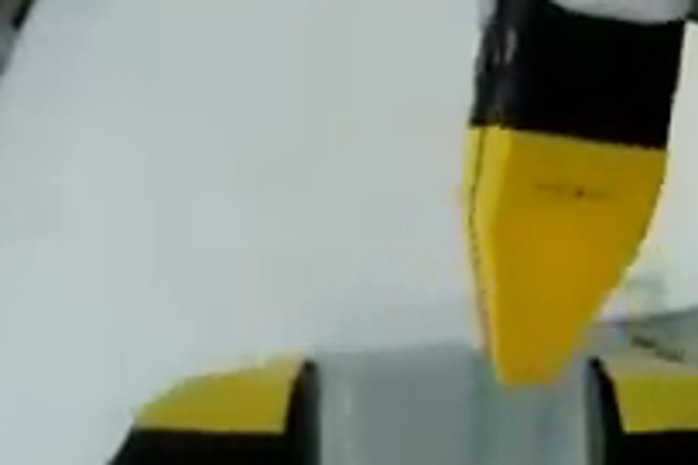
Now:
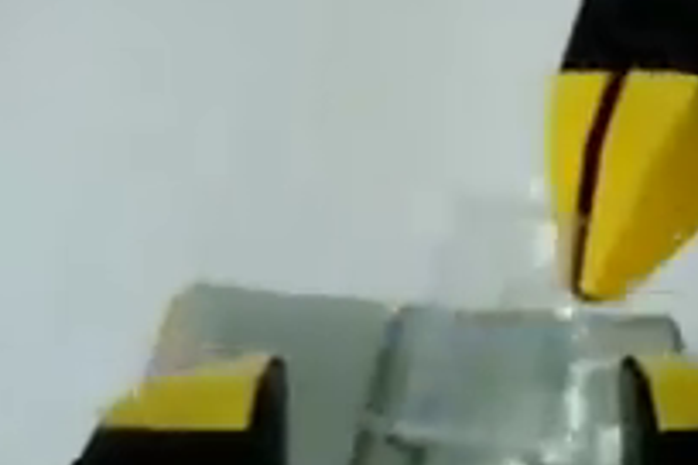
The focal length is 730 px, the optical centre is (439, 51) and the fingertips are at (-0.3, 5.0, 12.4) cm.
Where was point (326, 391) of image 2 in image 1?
[430, 439]
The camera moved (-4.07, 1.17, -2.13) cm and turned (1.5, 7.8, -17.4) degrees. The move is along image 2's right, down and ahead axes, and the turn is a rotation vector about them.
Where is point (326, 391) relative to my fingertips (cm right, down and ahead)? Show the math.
In image 1: (430, 439)
Lens distortion: significant, but it mostly cancels in the depth
With the camera's turn undone = (430, 439) rotated by (-1.5, -7.8, 17.4) degrees = (207, 436)
Parallax in x = 207 - 326 = -119 px
Pixels from centre = 207 - 439 = -232 px
Depth = (focal length · move right - pixels from centre · move ahead) / parallax = (730 · (-4.07) - (-232) · (-2.13)) / (-119) = (-2971.1 - 494.16) / (-119) = -3465.26 / (-119) = 29.1 cm
Right of the camera ≈ -4.9 cm
Down from the camera ≈ 14.9 cm
From the fingertips = (right, down, depth) - fingertips = (-4.9, 14.9, 29.1) - (-0.3, 5.0, 12.4) = (-4.6, 9.9, 16.7) cm
Would closing now pinch that exact spot? no
